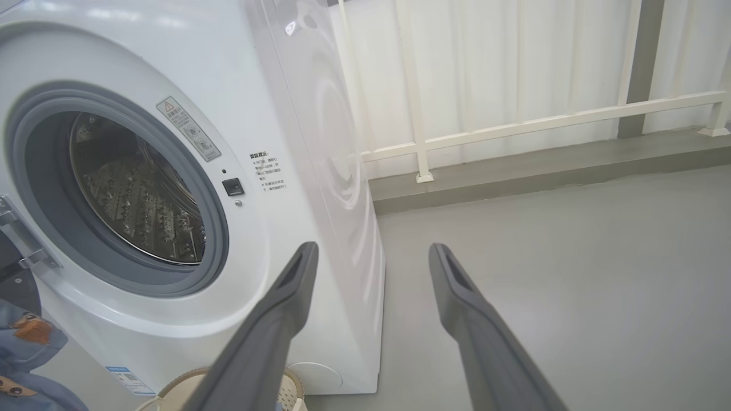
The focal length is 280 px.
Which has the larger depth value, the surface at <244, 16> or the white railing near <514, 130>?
The white railing near <514, 130>.

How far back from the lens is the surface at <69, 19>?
Around 261 millimeters.

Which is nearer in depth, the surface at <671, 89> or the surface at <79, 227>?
The surface at <79, 227>.

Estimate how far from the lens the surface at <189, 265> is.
Around 499 millimeters.

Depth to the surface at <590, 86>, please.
Around 1079 millimeters.

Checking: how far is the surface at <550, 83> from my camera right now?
Around 1089 millimeters.

